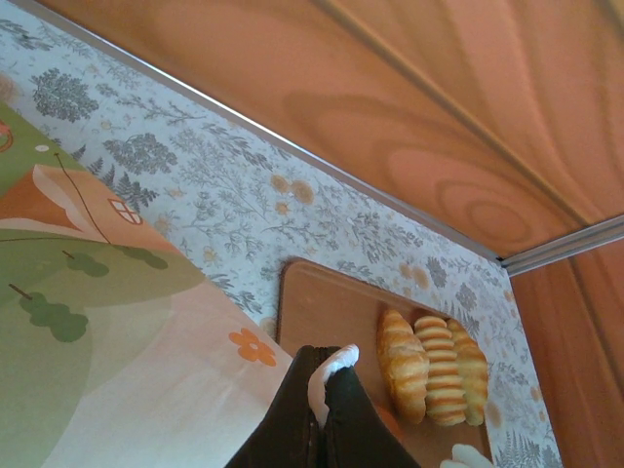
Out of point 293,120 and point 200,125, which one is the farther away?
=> point 293,120
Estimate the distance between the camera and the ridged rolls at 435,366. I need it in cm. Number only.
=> 51
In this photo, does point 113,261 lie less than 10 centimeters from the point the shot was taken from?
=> no
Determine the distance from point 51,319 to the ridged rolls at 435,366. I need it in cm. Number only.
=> 46
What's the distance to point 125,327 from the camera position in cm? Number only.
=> 21
